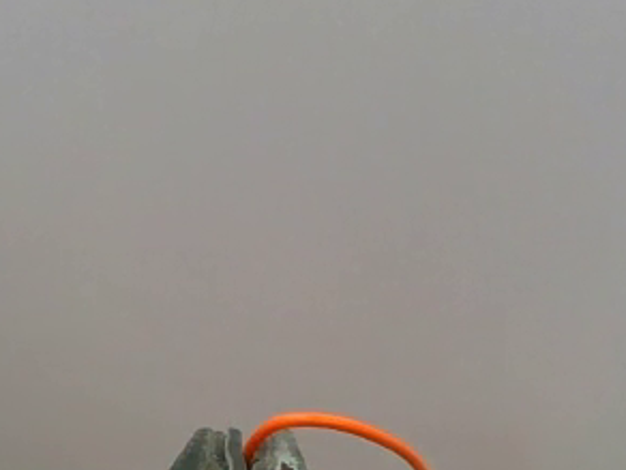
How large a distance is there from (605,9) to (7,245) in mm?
405

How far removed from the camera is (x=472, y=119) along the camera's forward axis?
598 mm

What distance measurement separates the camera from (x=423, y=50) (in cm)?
57.5

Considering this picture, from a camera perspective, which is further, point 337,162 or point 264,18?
point 337,162

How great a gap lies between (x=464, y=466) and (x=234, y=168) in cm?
31.2

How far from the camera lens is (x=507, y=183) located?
0.621 metres

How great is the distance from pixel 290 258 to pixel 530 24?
21.3 centimetres

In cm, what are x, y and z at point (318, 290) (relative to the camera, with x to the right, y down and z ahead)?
(0.3, 3.9, 63.6)

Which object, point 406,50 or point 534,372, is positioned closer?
point 406,50

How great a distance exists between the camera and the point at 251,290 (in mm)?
629

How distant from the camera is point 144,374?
64.7cm

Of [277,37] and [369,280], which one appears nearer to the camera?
[277,37]

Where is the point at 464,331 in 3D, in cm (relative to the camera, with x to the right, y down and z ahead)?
(10.9, 7.0, 66.7)

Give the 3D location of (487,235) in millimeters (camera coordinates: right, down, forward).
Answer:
(119, 1, 635)

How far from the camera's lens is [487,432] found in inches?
28.03

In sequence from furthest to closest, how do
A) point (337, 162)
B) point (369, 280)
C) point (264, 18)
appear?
point (369, 280), point (337, 162), point (264, 18)

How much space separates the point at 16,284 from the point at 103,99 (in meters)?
0.140

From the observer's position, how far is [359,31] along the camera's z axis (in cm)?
56.4

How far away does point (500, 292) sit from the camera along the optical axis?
657 mm

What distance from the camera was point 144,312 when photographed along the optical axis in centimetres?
62.6

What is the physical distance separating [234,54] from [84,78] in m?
0.091

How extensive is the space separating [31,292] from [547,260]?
1.166 ft

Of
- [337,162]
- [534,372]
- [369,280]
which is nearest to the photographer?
[337,162]
